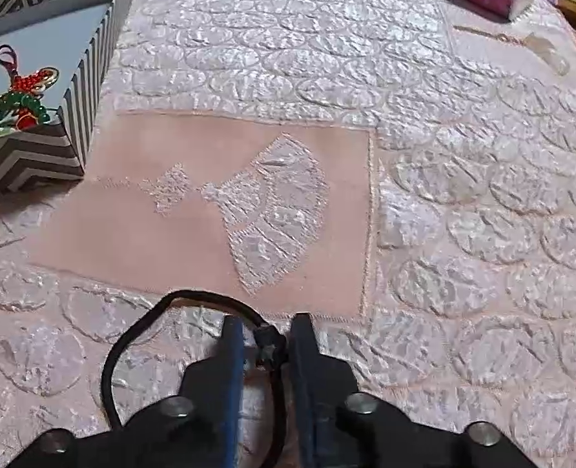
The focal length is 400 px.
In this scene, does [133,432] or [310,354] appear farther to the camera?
[310,354]

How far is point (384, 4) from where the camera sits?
0.273 meters

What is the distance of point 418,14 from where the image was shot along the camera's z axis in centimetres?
26.5

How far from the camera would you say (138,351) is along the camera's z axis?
0.406ft

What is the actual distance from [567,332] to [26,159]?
0.239 m

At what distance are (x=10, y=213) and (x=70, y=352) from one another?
0.082 metres

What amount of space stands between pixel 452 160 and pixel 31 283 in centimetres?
19.3

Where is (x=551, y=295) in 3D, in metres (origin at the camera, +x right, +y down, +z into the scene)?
(0.108, 0.025, 0.136)

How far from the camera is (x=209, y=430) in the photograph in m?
0.074

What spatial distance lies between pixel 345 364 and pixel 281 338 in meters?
0.029

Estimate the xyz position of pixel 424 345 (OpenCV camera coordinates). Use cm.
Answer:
(4.7, 3.8, 12.7)

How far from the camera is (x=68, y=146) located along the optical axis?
148 millimetres

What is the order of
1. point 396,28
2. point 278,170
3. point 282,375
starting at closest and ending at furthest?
point 282,375 < point 278,170 < point 396,28

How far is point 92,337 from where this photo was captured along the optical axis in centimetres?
12.6

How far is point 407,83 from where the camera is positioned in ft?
0.689

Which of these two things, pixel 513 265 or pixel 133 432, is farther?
pixel 513 265

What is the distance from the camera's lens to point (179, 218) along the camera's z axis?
155mm

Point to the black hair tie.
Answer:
[188, 371]
